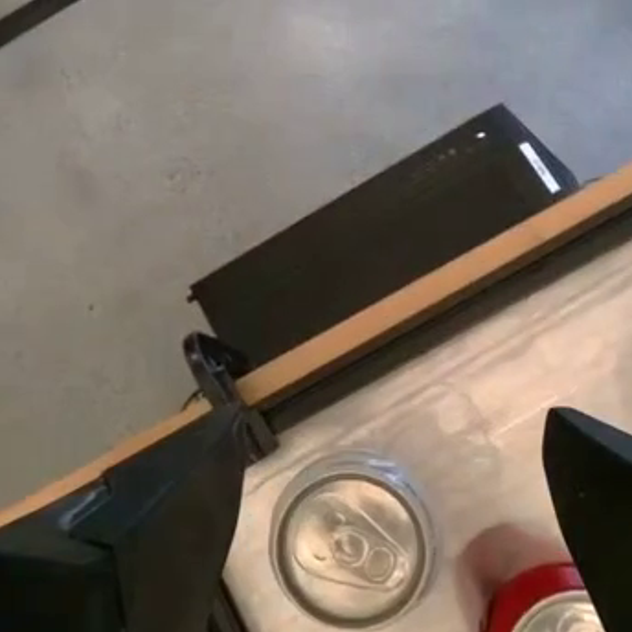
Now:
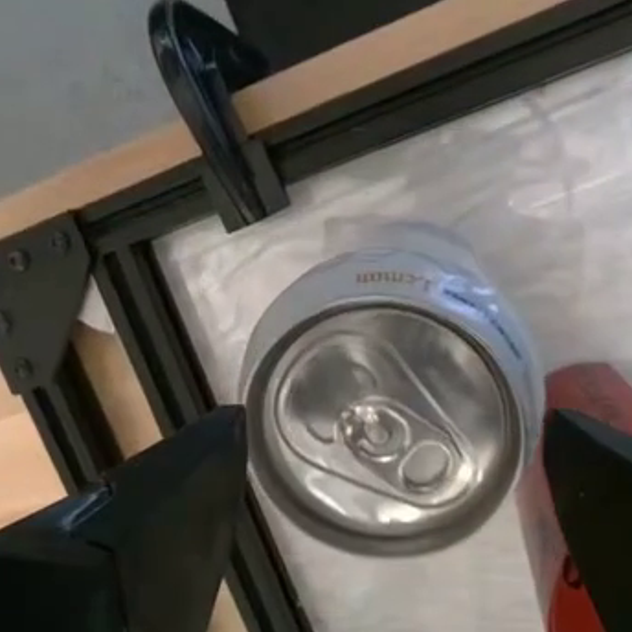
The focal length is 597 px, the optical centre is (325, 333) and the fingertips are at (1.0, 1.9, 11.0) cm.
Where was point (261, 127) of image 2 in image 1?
[255, 401]
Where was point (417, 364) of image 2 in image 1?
[368, 509]
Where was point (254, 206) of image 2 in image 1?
[255, 449]
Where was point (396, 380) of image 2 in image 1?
[357, 518]
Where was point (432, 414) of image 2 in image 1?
[379, 534]
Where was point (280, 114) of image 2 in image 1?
[266, 391]
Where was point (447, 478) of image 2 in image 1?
[396, 573]
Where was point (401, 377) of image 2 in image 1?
[359, 516]
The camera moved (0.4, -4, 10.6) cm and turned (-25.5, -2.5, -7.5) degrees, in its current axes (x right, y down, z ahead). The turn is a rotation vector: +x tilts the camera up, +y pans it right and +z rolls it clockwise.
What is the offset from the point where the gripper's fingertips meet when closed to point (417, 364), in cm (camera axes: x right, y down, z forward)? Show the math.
Match in image 1: (368, 509)
Lens distortion: small
Without the rotation = (368, 509) rotated by (25.5, 2.5, 7.5) degrees = (387, 244)
Disparity in y = 244 - 364 = -120 px
Pixels from centre = 244 - 333 = -89 px
Depth = (focal length * move down - pixels from centre * move ahead) / disparity = (597 * (-4) - (-89) * 10.6) / (-120) = (-2388 - (-943.4)) / (-120) = -1444.6 / (-120) = 12.0 cm
Right of the camera = (x - centre x) * depth / focal length = (417 - 325) * 12.0 / 597 = 1.8 cm
Down from the camera = (y - centre y) * depth / focal length = (364 - 333) * 12.0 / 597 = 0.6 cm
Offset = (right, down, depth) - fingertips = (1.8, 0.6, 12.0) - (1.0, 1.9, 11.0) = (0.8, -1.3, 1.0) cm
Between the fingers? no
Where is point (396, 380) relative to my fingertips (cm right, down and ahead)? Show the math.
Match in image 1: (357, 518)
Lens distortion: small
Without the rotation = (357, 518) rotated by (25.5, 2.5, 7.5) degrees = (376, 251)
Disparity in y = 251 - 380 = -129 px
Pixels from centre = 251 - 333 = -82 px
Depth = (focal length * move down - pixels from centre * move ahead) / disparity = (597 * (-4) - (-82) * 10.6) / (-129) = (-2388 - (-869.2)) / (-129) = -1518.8 / (-129) = 11.8 cm
Right of the camera = (x - centre x) * depth / focal length = (396 - 325) * 11.8 / 597 = 1.4 cm
Down from the camera = (y - centre y) * depth / focal length = (380 - 333) * 11.8 / 597 = 0.9 cm
Offset = (right, down, depth) - fingertips = (1.4, 0.9, 11.8) - (1.0, 1.9, 11.0) = (0.4, -1.0, 0.8) cm
Between the fingers? maybe
